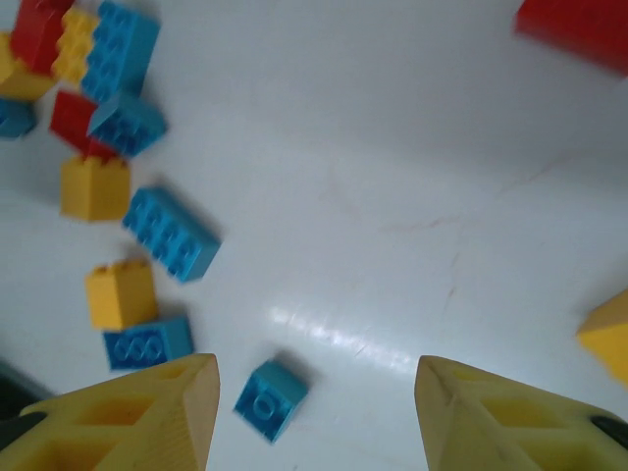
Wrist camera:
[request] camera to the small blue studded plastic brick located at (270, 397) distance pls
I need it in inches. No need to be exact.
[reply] Estimated at 9 in.
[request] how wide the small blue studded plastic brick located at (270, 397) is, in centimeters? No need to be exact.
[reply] That'd be about 3 cm.
